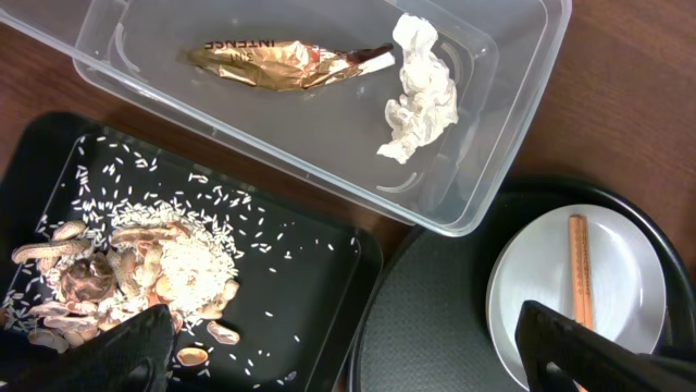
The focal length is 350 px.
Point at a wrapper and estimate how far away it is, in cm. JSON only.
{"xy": [281, 65], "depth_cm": 27.8}
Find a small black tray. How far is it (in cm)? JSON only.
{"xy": [312, 294], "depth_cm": 31.1}
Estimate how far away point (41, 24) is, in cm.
27.3
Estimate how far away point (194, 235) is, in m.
0.292
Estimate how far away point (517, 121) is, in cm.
23.3
